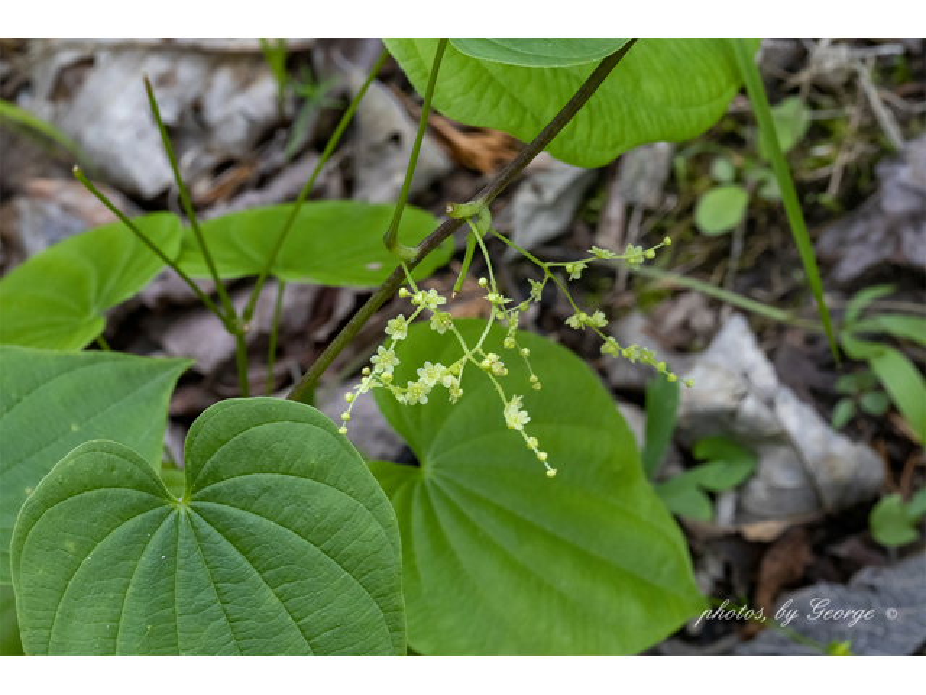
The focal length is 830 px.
**Question:** Find the true width of the brown vine stem at (455, 225).
**Answer:** 0.002m

**Question:** What does the flower cluster at (510, 340) measure across?
(a) 0.061m
(b) 0.042m
(c) 0.124m
(d) 0.087m
**Answer:** a

